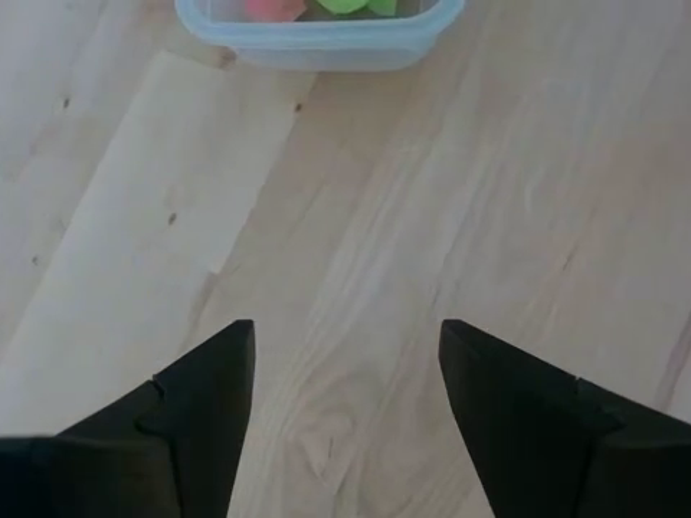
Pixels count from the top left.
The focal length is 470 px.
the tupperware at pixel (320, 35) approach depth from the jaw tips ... 10.5 centimeters.
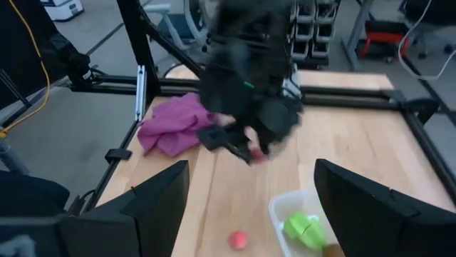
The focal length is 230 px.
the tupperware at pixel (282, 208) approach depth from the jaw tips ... 27.9 centimeters.
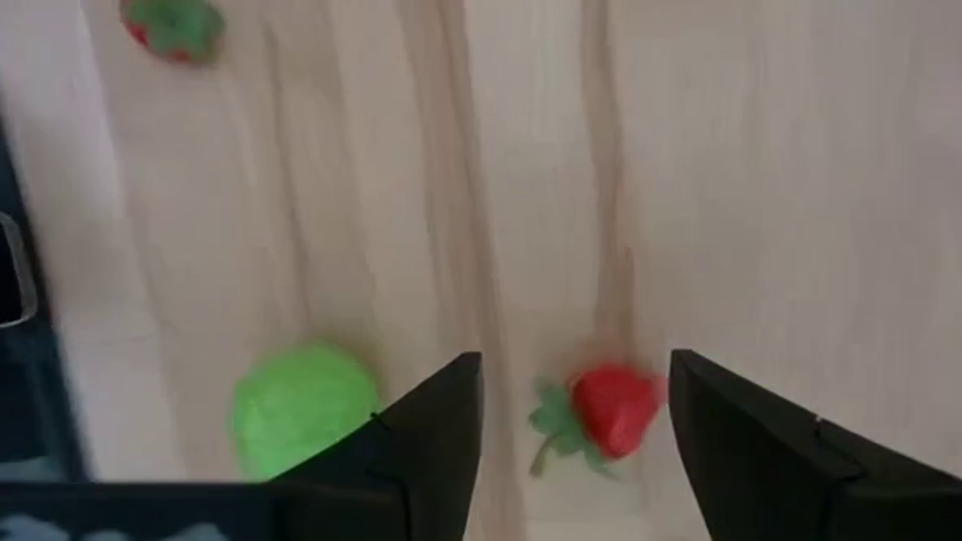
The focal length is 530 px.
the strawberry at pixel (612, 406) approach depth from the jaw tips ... 5.2 centimeters.
